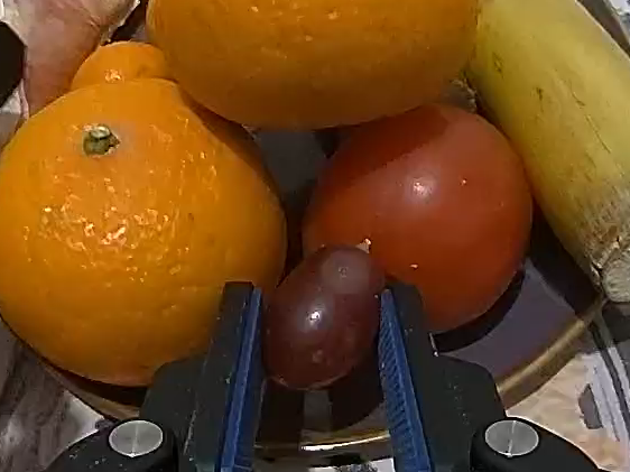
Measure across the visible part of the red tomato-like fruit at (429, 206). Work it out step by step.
Real size ≈ 4.4 cm
Opposite edges: (336, 149), (520, 263)
Size in the image = √((520 − 336)² + (263 − 149)²) = 216 px
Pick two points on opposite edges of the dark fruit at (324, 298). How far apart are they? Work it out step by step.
Real size ≈ 2.6 cm
Opposite edges: (310, 388), (333, 245)
Size in the image = √((333 − 310)² + (388 − 245)²) = 145 px
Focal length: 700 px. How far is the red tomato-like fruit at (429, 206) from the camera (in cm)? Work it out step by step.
Depth = focal length × real size ÷ size in the image = 700 × 4.4 ÷ 216 = 14.3 cm
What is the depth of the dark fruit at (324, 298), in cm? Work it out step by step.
Depth = focal length × real size ÷ size in the image = 700 × 2.6 ÷ 145 = 12.6 cm
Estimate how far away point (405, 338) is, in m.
0.102
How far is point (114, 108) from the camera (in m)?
0.136
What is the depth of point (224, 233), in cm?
12.6
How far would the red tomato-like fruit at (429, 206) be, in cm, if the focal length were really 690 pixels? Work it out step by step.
Depth = focal length × real size ÷ size in the image = 690 × 4.4 ÷ 216 = 14.1 cm
